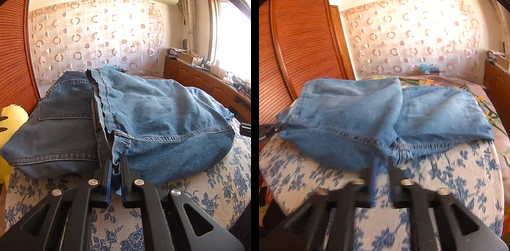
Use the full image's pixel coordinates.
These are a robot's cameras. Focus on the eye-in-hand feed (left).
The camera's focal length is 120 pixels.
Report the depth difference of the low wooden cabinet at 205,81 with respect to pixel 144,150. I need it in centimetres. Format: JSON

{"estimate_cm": 110}

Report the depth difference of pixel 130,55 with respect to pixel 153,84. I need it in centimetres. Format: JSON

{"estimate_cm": 150}

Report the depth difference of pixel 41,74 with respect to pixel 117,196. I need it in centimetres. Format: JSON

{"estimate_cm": 139}

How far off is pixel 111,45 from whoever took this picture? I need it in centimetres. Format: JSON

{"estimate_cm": 162}

